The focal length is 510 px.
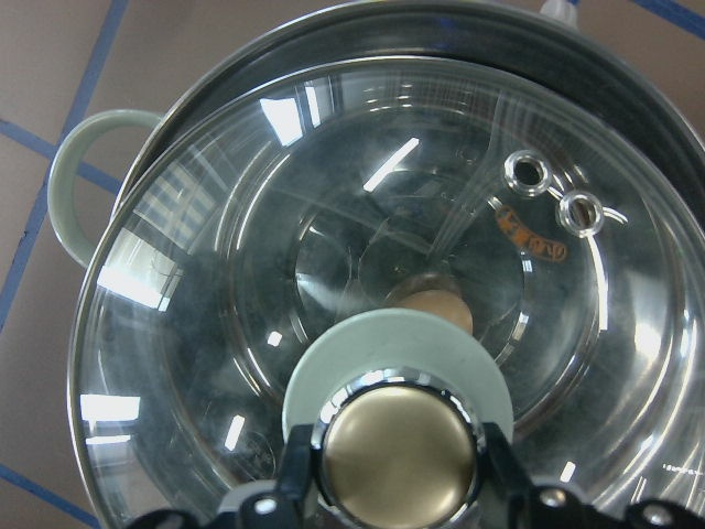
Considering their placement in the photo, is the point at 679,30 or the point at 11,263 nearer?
the point at 679,30

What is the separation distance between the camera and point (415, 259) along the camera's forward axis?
262 mm

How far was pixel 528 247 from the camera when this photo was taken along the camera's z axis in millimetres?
242

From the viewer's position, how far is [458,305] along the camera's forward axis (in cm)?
25.9

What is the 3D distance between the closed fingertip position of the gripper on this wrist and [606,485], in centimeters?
10.2

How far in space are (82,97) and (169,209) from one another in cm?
18.4

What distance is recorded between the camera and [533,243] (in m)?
0.240

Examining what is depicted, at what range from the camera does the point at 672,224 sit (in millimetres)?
180

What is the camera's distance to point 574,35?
17.7 cm

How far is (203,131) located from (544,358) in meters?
0.184

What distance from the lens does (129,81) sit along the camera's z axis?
317 mm

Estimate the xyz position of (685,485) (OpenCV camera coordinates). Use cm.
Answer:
(11.9, 8.2, 18.4)

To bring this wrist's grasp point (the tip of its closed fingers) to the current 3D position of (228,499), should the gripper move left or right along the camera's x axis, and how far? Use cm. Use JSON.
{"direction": "left", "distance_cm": 4.0}

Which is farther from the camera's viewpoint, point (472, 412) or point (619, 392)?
point (619, 392)

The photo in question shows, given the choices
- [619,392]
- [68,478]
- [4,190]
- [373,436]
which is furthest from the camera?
[68,478]

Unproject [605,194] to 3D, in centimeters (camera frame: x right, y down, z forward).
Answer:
(9.8, -2.7, 20.3)

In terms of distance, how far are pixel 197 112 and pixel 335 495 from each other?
13.4cm

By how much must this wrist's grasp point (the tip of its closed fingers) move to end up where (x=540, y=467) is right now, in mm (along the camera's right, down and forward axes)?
(70, 32, 67)

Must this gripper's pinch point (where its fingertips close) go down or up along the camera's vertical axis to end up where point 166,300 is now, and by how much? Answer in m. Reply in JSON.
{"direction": "up", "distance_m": 0.044}

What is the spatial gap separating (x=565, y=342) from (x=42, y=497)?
15.16 inches

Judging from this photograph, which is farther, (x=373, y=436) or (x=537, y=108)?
(x=537, y=108)

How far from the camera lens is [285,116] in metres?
0.193

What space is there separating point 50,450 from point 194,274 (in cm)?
24.9

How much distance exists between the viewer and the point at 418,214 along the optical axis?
251 millimetres

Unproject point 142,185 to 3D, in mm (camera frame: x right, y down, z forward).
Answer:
(-78, -27, 183)

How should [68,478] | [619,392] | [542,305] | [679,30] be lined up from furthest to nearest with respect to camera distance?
[68,478] > [679,30] > [542,305] > [619,392]

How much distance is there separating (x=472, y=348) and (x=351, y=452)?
0.159 feet
